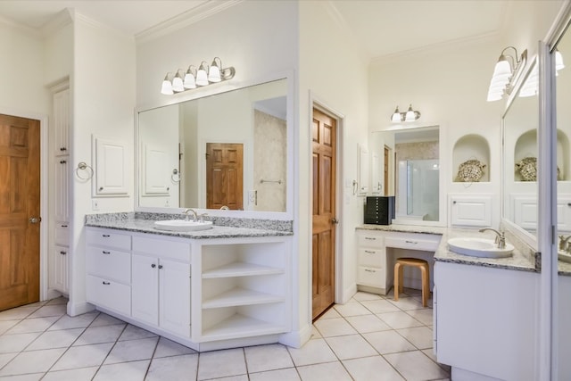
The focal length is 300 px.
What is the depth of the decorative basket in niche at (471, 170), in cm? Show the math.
Edge pixels: (457, 171), (485, 170)
Actual size ≈ 31.0 cm
Apparent size = √((485 − 457)² + (171 − 170)²) = 28 px
Distance = focal length × actual size ÷ apparent size = 300 × 31.0 ÷ 28 = 332.1 cm
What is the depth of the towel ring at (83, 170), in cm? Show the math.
Edge pixels: (84, 161), (84, 181)
Actual size ≈ 18.5 cm
Apparent size = 181 − 161 = 20 px
Distance = focal length × actual size ÷ apparent size = 300 × 18.5 ÷ 20 = 277.5 cm
